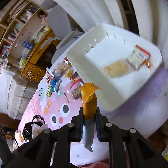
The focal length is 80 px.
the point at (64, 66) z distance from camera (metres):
0.412
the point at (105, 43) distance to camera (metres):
0.349
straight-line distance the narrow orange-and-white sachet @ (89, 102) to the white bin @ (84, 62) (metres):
0.321
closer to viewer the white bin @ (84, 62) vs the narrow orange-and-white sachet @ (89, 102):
narrow orange-and-white sachet
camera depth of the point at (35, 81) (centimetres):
149.4
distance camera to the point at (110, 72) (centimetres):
26.3
